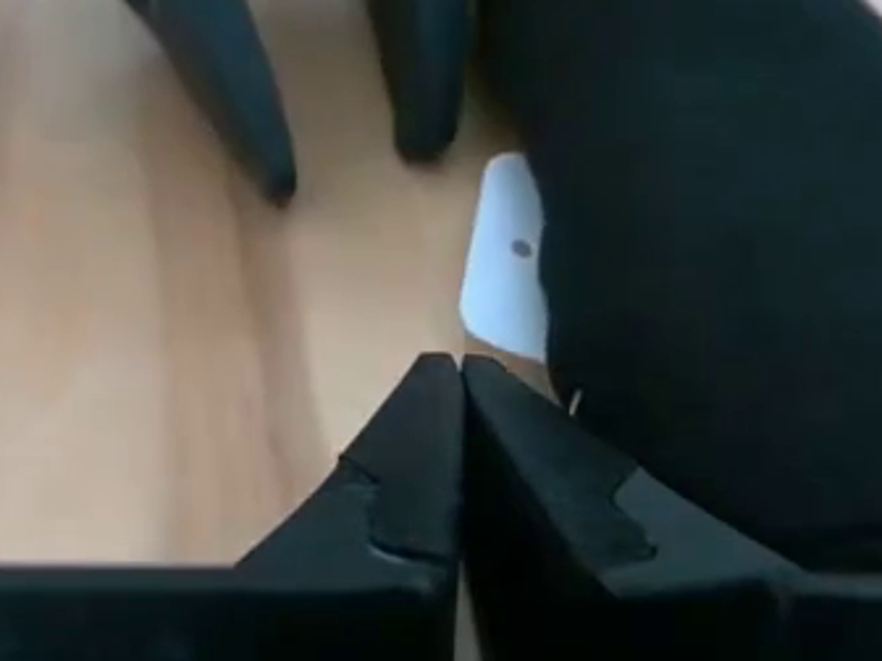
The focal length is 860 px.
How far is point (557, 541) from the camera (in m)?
0.07
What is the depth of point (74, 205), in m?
0.13
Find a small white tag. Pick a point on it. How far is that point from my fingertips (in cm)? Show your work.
Where the fingertips would meet: pixel (465, 383), depth ≈ 10.9 cm
Small white tag: pixel (505, 318), depth ≈ 12.1 cm
Ahead = object depth - fingertip depth = 12.1 - 10.9 = 1.2 cm
Right of the fingertips ≈ 0.7 cm
Down from the fingertips ≈ -0.7 cm
Straight-line distance = √(ahead² + right² + down²) = √(1.2² + 0.7² + (-0.7)²) = 1.6 cm
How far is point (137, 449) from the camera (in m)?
0.11
